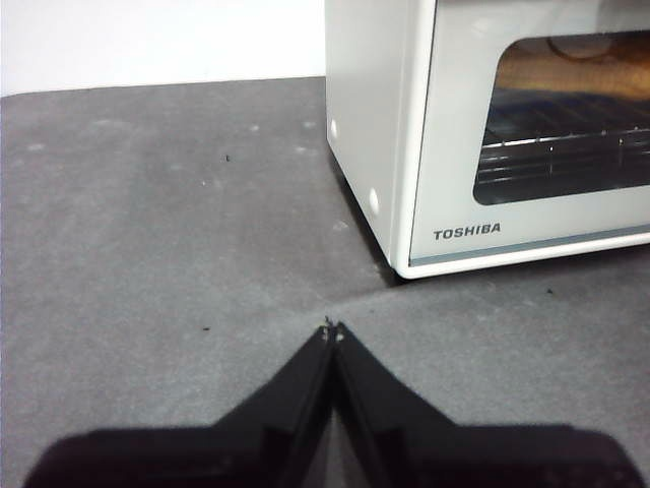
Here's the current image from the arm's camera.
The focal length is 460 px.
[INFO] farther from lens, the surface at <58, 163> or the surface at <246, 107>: surface at <246, 107>
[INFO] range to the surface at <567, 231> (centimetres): 28
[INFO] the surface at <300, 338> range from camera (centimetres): 27
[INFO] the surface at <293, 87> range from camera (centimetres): 65
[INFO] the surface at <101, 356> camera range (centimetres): 26
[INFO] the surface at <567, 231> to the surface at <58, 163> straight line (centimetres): 46
